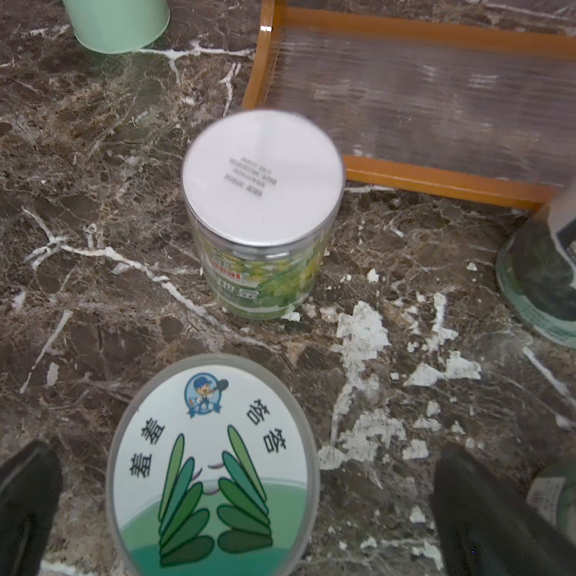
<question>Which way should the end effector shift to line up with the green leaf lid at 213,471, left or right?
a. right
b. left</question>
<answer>b</answer>
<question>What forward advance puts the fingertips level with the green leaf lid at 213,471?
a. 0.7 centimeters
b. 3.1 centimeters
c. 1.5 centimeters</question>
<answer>b</answer>
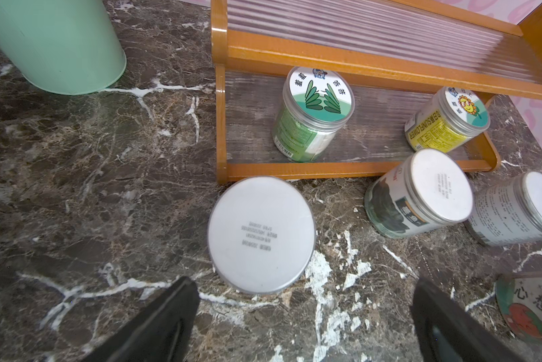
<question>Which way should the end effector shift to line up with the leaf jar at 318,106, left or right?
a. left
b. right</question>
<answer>b</answer>
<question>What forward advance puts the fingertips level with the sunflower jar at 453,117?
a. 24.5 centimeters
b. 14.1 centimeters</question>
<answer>a</answer>
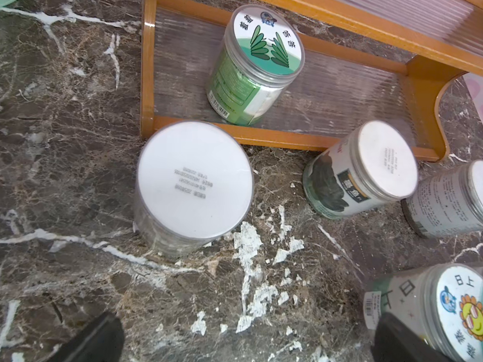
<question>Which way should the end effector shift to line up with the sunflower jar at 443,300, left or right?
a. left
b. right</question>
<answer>b</answer>
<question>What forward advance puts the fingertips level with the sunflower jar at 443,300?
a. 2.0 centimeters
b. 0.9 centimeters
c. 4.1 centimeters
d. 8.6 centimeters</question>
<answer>d</answer>
